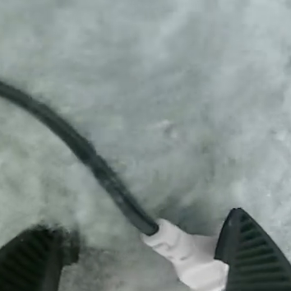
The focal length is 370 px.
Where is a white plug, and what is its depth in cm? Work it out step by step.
Location: (188, 257)
Edges: (174, 268), (210, 236)
Span in the image = √((210 - 174)² + (268 - 236)²) = 48 px
Real span ≈ 1.7 cm
Distance = focal length · real span / span in the image = 370 · 1.7 / 48 = 13.1 cm
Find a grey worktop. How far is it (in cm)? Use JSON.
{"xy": [257, 82], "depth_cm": 11.2}
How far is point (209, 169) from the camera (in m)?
0.123
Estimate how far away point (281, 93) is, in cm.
11.7
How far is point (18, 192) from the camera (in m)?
0.108
